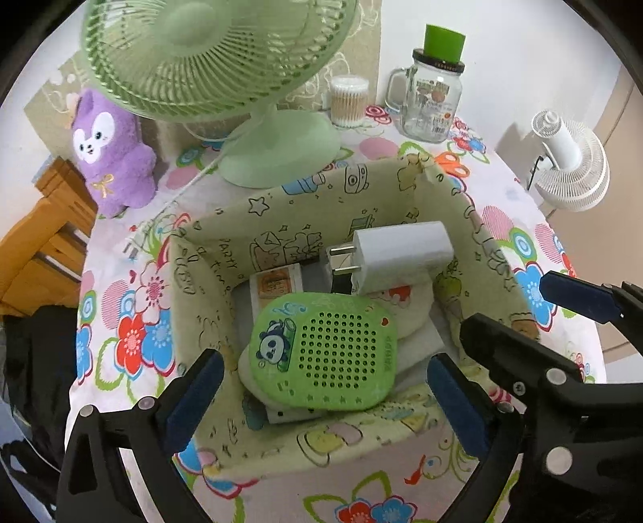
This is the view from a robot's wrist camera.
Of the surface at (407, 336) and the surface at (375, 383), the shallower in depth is the surface at (375, 383).
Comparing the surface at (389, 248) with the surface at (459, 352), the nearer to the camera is the surface at (389, 248).
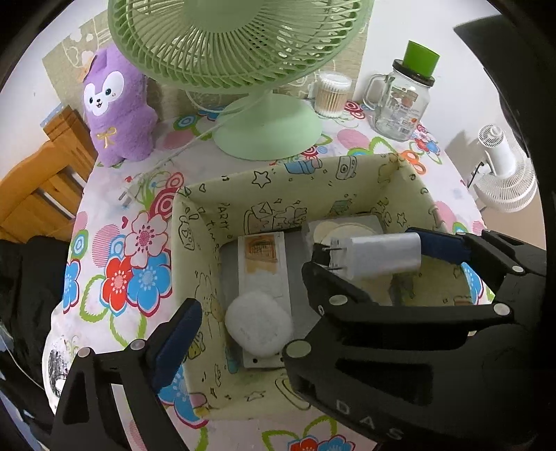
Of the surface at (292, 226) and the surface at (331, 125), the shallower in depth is the surface at (292, 226).
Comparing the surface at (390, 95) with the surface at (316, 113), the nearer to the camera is the surface at (390, 95).
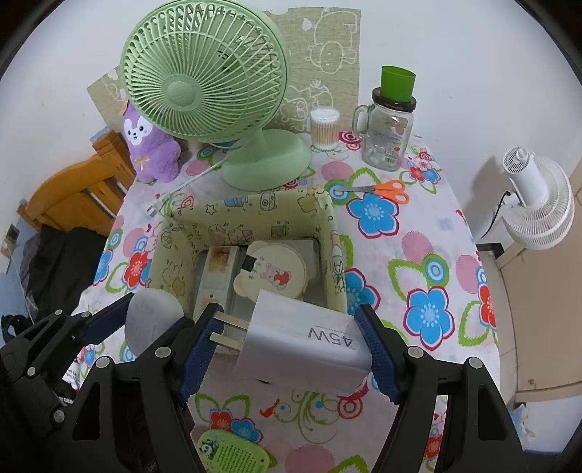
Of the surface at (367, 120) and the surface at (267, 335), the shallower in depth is the surface at (267, 335).
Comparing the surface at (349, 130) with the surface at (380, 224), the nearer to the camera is the surface at (380, 224).
